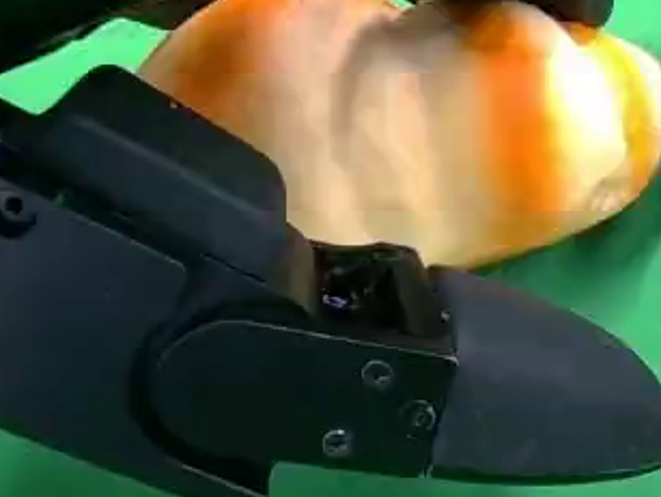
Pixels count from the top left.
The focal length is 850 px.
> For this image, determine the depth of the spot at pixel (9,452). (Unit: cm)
15.2
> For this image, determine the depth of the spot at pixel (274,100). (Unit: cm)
12.9
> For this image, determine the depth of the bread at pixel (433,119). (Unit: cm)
13.0
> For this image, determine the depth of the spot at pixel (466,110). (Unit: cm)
12.9
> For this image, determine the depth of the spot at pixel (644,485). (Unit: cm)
12.5
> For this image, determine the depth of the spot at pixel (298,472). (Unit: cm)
13.8
